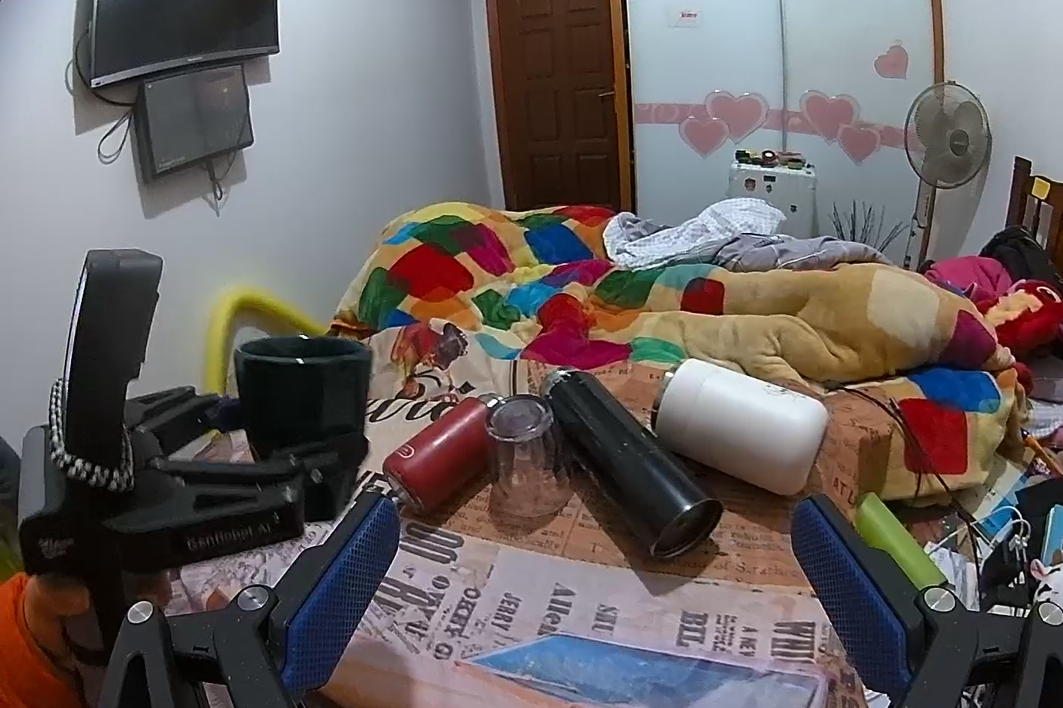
Is the white flask seen at (738, 424) lost if only the left half of the frame is kept?
Answer:
yes
In the camera's view, which way would the red bottle seen at (435, 447) need to slide to line up with the white flask seen at (738, 424): left or right?
Answer:
right
Would 'it's to the left of the black flask seen at (627, 465)' be a correct hint for locating the red bottle seen at (435, 447) in this photo?
Answer:
yes
